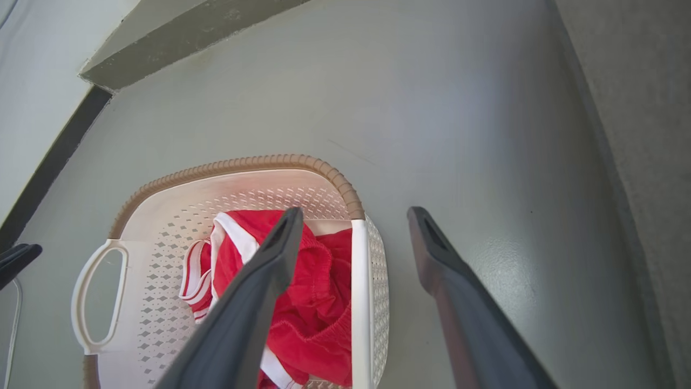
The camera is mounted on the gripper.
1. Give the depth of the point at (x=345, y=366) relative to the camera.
8.8 in
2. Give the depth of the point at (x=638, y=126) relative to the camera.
5.8 in
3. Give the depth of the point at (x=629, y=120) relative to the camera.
6.0 in
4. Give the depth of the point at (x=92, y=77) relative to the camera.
25.2 in
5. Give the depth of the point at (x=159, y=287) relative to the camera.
11.9 in
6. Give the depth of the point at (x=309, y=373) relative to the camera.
9.6 in
